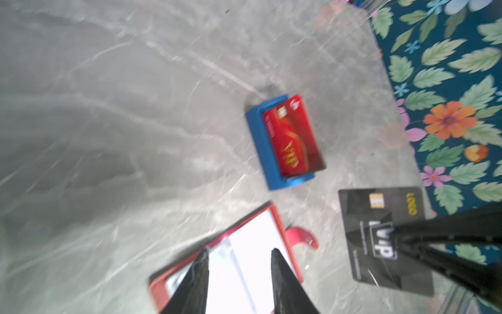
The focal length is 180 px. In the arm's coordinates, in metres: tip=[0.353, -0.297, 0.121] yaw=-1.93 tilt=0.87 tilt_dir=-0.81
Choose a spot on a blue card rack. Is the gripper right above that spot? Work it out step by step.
Blue card rack: pixel (278, 182)
Where the gripper would land: (198, 235)
Offset right in the picture ≈ 0.091 m
Offset up in the picture ≈ 0.056 m
Picture right, in the arm's axes = (cos(yaw), sin(yaw)) = (cos(-1.93), sin(-1.93)) = (-0.352, -0.936)
Picture up, in the arm's axes = (-sin(yaw), cos(yaw)) = (0.936, -0.352)
Move = offset right * picture right + offset up * picture up = 0.091 * (-0.352, -0.936) + 0.056 * (0.936, -0.352) = (0.020, -0.105) m
Target = tip + move = (0.353, -0.297) + (0.020, -0.105) = (0.373, -0.402) m
Length of the move = sqrt(0.020^2 + (-0.105)^2) = 0.107 m
Lined up (within 0.02 m)? 0.107 >= 0.02, so no
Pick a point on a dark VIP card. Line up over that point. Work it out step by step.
Dark VIP card: pixel (375, 209)
Where the gripper would land: (198, 235)
Offset right in the picture ≈ 0.114 m
Offset up in the picture ≈ 0.023 m
Picture right, in the arm's axes = (cos(yaw), sin(yaw)) = (cos(-1.93), sin(-1.93)) = (-0.352, -0.936)
Picture up, in the arm's axes = (-sin(yaw), cos(yaw)) = (0.936, -0.352)
Move = offset right * picture right + offset up * picture up = 0.114 * (-0.352, -0.936) + 0.023 * (0.936, -0.352) = (-0.019, -0.115) m
Target = tip + move = (0.353, -0.297) + (-0.019, -0.115) = (0.334, -0.412) m
Length of the move = sqrt((-0.019)^2 + (-0.115)^2) = 0.117 m
Lined up to begin with (within 0.02 m)? 0.117 >= 0.02, so no
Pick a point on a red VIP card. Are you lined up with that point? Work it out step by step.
Red VIP card: pixel (298, 156)
Where the gripper would land: (198, 235)
Offset right in the picture ≈ 0.105 m
Offset up in the picture ≈ 0.083 m
Picture right, in the arm's axes = (cos(yaw), sin(yaw)) = (cos(-1.93), sin(-1.93)) = (-0.352, -0.936)
Picture up, in the arm's axes = (-sin(yaw), cos(yaw)) = (0.936, -0.352)
Move = offset right * picture right + offset up * picture up = 0.105 * (-0.352, -0.936) + 0.083 * (0.936, -0.352) = (0.041, -0.127) m
Target = tip + move = (0.353, -0.297) + (0.041, -0.127) = (0.394, -0.424) m
Length of the move = sqrt(0.041^2 + (-0.127)^2) = 0.133 m
Lined up (within 0.02 m)? 0.133 >= 0.02, so no
